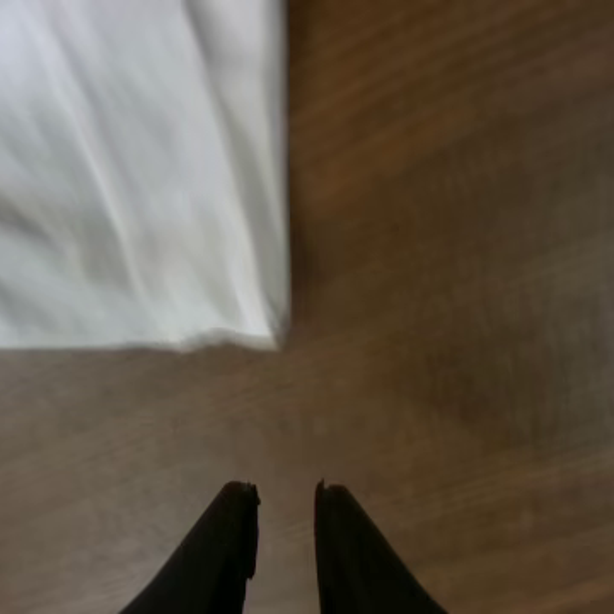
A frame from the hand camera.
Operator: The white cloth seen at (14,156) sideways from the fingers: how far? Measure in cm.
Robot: left 6.0 cm
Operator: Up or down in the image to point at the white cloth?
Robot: up
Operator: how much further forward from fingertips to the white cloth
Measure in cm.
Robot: about 5.2 cm
